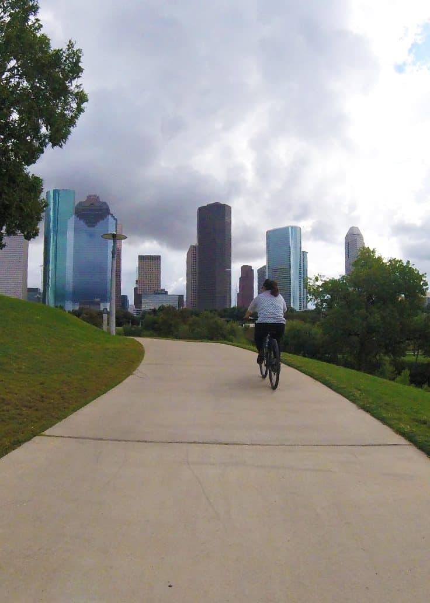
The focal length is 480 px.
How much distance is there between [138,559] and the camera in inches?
102

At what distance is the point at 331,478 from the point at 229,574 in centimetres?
152

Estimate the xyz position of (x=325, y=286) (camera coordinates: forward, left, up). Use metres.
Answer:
(35.44, -8.06, 1.09)

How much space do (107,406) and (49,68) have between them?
19.0ft

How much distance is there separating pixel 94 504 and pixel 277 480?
1352mm

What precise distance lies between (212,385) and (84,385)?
2017 millimetres

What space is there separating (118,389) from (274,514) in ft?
15.2

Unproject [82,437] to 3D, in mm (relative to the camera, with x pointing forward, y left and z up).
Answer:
(4727, 1291, -1326)

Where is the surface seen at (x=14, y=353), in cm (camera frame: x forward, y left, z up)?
(1041, 432, -111)

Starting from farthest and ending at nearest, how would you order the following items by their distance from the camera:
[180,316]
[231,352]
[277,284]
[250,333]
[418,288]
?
1. [180,316]
2. [250,333]
3. [418,288]
4. [231,352]
5. [277,284]

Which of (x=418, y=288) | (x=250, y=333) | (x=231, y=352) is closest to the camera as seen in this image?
(x=231, y=352)

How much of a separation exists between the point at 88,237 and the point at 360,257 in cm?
2008

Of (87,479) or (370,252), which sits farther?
(370,252)

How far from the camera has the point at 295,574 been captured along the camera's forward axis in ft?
8.10

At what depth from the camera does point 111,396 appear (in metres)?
6.78

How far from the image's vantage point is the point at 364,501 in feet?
10.9

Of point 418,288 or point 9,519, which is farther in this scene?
point 418,288

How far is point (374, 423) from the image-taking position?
5375 millimetres

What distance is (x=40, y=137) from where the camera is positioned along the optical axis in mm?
8336

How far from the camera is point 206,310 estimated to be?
64688 mm

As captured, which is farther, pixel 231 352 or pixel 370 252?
pixel 370 252

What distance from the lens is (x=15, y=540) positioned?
2.75m

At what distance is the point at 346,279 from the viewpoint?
35.3m
